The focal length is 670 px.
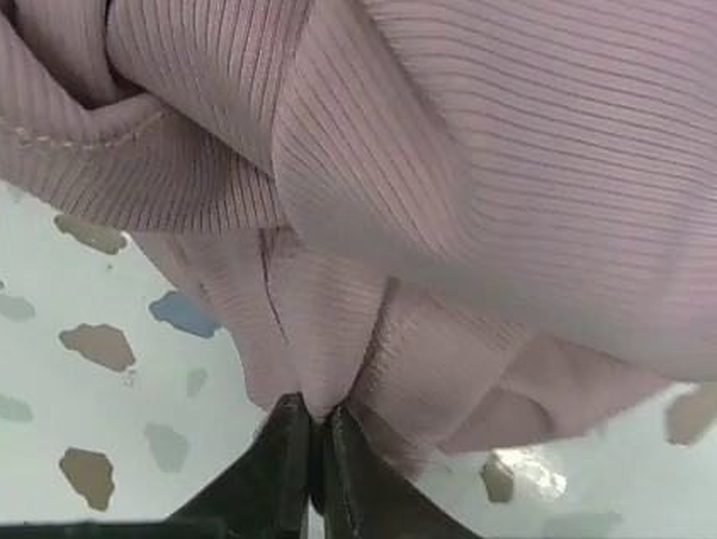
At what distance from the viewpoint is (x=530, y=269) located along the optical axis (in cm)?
8.5

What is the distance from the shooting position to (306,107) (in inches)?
3.07

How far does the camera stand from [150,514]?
17.8cm

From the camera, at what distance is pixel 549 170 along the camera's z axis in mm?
80

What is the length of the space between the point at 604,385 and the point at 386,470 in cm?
6.8

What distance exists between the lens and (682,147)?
8.5cm

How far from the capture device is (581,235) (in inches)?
3.29

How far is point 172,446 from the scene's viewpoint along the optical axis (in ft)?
0.57

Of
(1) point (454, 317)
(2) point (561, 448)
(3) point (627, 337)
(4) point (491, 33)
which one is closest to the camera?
(4) point (491, 33)

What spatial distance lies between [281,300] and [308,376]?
0.65 inches

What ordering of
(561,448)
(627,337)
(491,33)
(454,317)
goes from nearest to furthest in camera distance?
1. (491,33)
2. (627,337)
3. (454,317)
4. (561,448)

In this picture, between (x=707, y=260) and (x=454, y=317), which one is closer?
(x=707, y=260)

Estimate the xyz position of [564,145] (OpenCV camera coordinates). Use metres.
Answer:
(0.024, -0.014, 0.079)

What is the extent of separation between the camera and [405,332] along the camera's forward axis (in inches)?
5.31

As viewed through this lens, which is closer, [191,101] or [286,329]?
[191,101]

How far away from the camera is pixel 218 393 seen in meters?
0.17

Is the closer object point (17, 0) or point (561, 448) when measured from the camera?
point (17, 0)

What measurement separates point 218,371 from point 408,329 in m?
0.06

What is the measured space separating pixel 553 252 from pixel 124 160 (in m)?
0.06

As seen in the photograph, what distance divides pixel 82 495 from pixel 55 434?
0.063 ft

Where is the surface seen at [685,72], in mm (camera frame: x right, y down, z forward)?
(39, -23, 83)

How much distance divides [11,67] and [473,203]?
54mm

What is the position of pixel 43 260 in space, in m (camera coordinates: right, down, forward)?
(-0.082, -0.002, 0.170)
